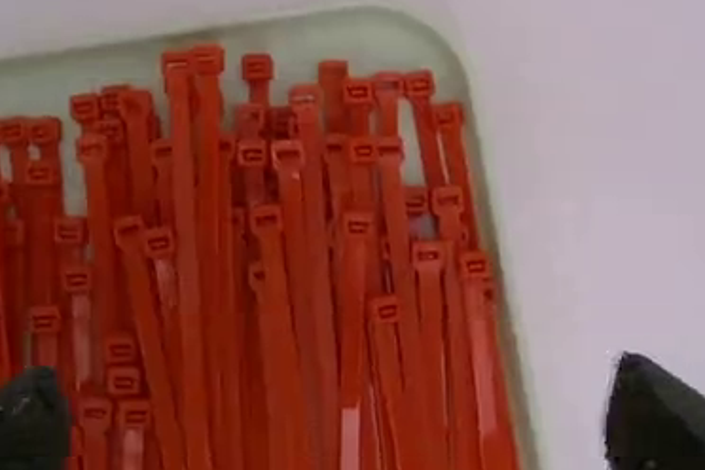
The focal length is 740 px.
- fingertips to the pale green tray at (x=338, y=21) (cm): 15.4
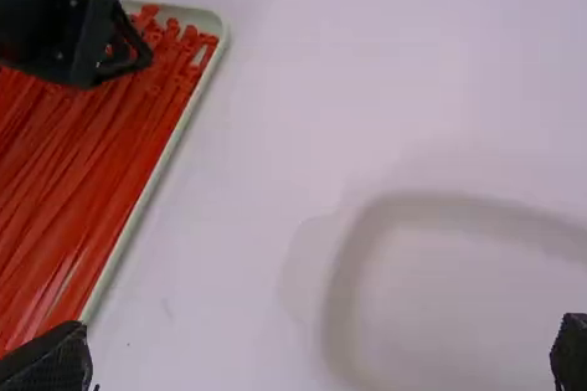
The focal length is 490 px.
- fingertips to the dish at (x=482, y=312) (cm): 23.2
